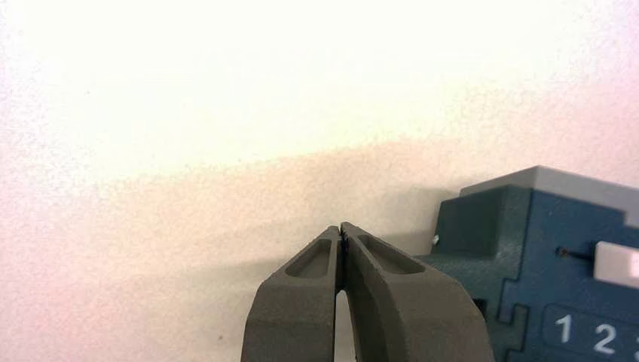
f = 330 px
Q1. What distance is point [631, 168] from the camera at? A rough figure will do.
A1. 216 mm.

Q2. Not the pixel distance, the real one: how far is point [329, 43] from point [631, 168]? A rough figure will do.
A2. 220 mm.

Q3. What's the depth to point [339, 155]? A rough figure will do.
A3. 216 mm.

